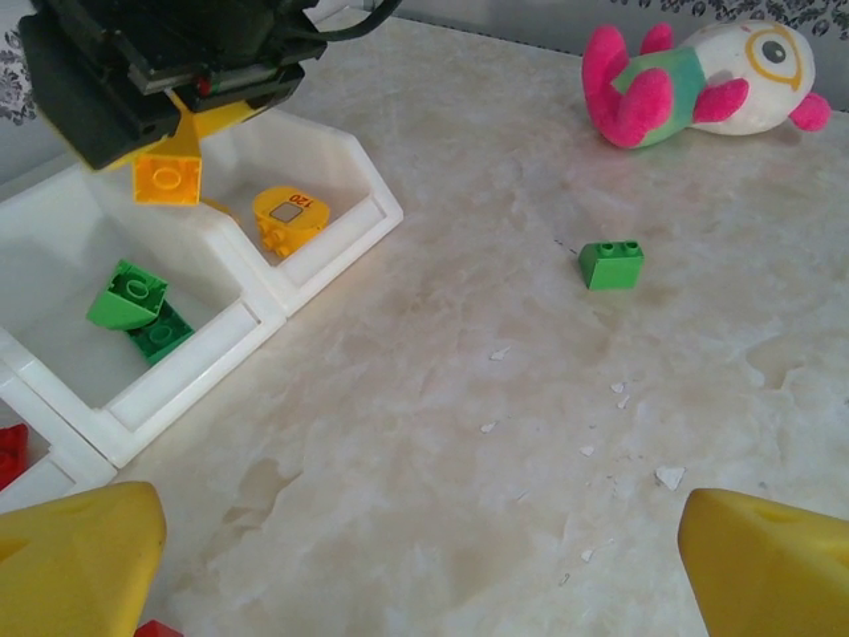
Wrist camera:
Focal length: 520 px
(1) Which direction, left or right, would the green lego seen at column 612, row 266 need to go to end up on the other side of the green brick seen at column 157, row 339 as seen by the camera?
a) left
b) right
Solution: a
(2) If the box drawn around the green brick seen at column 157, row 339 is expanded until it covers the green lego seen at column 612, row 266 too, which vertical edge of the box stays where it was, the left or right one?
a) right
b) left
Solution: b
